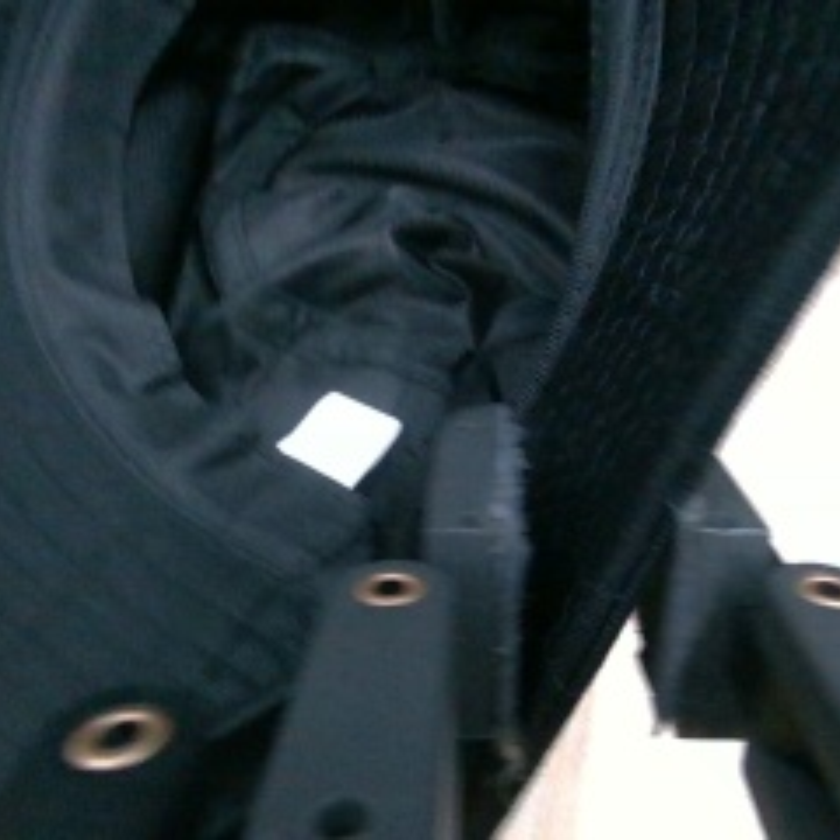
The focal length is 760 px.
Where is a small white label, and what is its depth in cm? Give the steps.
Position in the image: (337, 439)
Edges: (317, 469), (366, 406)
Apparent size = sqrt((366 - 317)^2 + (469 - 406)^2) = 80 px
Actual size: about 2.3 cm
Depth = focal length * actual size / apparent size = 760 * 2.3 / 80 = 21.8 cm
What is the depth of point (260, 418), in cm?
21.8
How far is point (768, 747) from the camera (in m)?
0.070
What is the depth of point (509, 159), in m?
0.251
